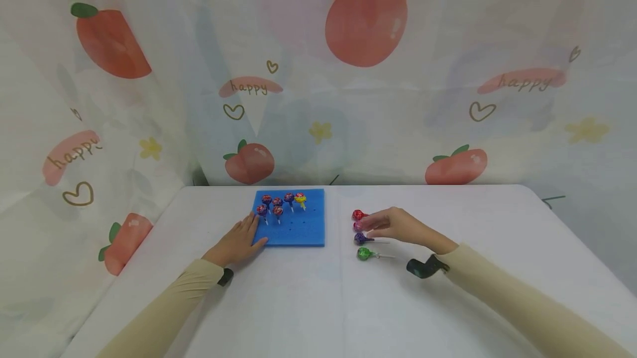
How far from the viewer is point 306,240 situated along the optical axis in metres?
0.552

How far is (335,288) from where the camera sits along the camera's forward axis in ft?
1.533

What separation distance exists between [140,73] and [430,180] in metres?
0.821

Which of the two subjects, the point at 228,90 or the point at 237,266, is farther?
the point at 228,90

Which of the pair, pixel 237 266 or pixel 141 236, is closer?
pixel 237 266

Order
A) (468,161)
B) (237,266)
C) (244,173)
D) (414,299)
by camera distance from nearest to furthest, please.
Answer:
(414,299), (237,266), (468,161), (244,173)

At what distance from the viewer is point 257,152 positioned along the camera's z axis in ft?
2.424

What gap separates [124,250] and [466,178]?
0.906 m

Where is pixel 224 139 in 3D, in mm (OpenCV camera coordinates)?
(-232, -125, 677)

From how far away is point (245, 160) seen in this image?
2.403 feet

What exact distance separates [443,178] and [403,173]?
4.59 inches

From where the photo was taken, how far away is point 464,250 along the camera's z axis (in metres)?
0.363

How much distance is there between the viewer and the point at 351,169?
28.06 inches

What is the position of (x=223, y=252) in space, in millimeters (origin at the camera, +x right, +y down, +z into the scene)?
(-166, 162, 479)

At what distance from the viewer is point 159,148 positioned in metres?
0.669

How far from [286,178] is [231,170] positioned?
0.177 metres

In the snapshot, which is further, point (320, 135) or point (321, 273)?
point (320, 135)

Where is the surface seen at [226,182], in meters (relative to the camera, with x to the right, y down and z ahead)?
(-0.258, 0.013, 0.776)

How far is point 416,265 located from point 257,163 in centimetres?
52.8

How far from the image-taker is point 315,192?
669 millimetres

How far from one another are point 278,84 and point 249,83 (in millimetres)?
75

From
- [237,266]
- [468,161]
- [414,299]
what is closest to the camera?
[414,299]

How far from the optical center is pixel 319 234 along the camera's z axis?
564 mm
